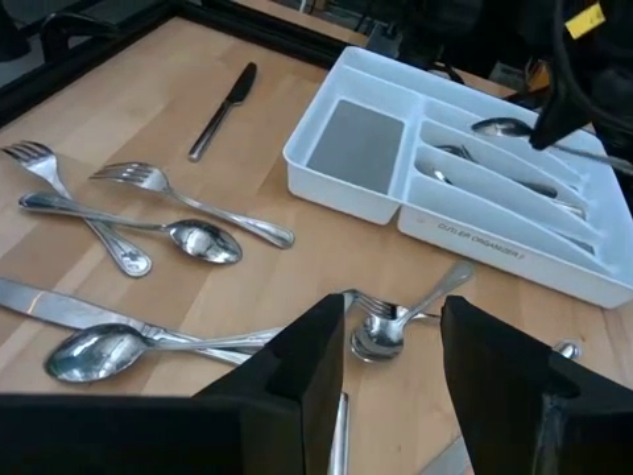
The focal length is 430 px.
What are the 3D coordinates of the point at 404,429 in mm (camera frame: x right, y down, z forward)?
(62, 136, 297)

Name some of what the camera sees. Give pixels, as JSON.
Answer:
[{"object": "long handle", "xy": [613, 161]}]

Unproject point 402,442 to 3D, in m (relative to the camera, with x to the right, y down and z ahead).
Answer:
(0.060, 0.142, 0.290)

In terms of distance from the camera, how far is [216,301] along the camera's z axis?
0.338 m

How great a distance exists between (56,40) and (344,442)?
0.532m

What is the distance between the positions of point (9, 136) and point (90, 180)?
9.1 cm

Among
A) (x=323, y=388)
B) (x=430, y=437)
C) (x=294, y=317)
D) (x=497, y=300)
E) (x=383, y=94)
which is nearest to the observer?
(x=323, y=388)

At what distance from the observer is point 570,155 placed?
23.09 inches

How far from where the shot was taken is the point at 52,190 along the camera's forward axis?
0.375 meters

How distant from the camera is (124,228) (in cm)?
36.6

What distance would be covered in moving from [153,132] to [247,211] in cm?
14.4

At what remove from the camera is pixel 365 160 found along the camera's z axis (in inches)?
19.74

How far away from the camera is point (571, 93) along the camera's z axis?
0.335 metres

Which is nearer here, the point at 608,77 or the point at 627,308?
the point at 608,77

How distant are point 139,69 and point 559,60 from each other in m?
0.462

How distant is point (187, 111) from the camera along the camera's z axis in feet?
1.628

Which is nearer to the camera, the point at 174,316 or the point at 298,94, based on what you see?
the point at 174,316

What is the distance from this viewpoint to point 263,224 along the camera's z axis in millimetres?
397
